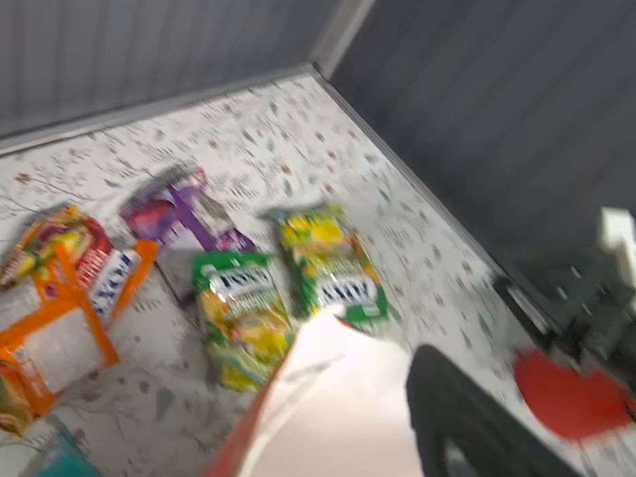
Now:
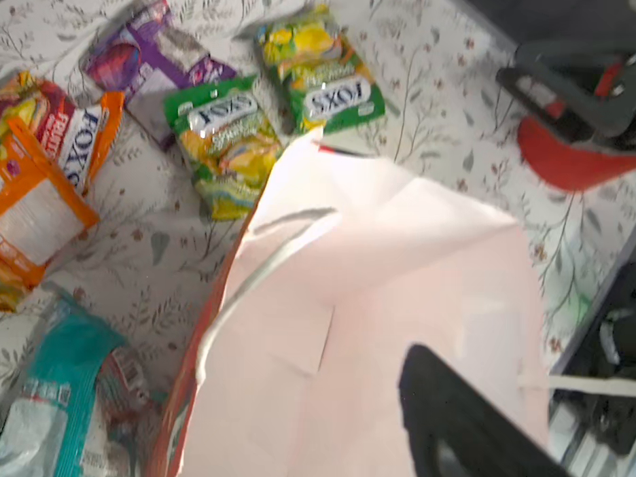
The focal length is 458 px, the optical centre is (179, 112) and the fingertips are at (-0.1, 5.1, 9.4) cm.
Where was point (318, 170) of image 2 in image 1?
[340, 344]
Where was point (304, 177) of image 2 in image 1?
[326, 355]
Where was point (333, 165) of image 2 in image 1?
[353, 342]
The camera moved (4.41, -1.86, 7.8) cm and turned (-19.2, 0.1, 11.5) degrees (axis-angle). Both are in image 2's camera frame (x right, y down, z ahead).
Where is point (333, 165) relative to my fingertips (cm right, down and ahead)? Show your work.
Match in image 1: (353, 342)
Lens distortion: small, but non-square pixels can throw off triangulation
Depth ≈ 26.4 cm
Right of the camera ≈ 8.8 cm
Down from the camera ≈ 2.9 cm
Offset = (right, down, depth) - fingertips = (8.8, 2.9, 26.4) - (-0.1, 5.1, 9.4) = (8.9, -2.2, 17.0) cm
Between the fingers? no
